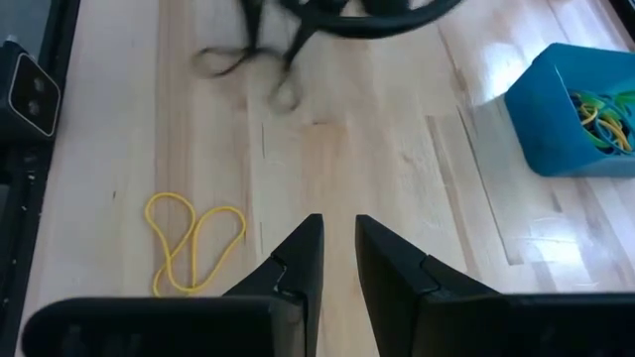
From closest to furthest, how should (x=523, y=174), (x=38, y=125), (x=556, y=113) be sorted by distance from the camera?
(x=38, y=125) < (x=556, y=113) < (x=523, y=174)

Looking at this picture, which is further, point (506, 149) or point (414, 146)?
point (506, 149)

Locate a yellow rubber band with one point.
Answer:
[193,243]

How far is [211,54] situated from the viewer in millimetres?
296

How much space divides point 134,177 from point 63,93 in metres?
0.090

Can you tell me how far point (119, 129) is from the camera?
0.815ft

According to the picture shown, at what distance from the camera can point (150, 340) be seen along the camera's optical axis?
35mm

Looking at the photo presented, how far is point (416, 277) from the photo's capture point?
0.217 feet

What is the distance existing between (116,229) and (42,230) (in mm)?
44

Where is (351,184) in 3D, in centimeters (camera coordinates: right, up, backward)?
(3.1, -0.7, -28.0)

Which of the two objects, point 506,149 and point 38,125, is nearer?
point 38,125

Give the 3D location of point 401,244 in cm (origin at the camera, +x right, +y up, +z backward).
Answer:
(2.2, -1.7, -8.3)

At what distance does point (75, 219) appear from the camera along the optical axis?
0.715 feet

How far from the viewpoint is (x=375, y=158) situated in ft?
0.971

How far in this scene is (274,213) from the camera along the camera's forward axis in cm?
25.4

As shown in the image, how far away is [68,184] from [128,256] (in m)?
0.067

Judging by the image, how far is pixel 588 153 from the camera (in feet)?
0.922

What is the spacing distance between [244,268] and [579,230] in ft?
1.082
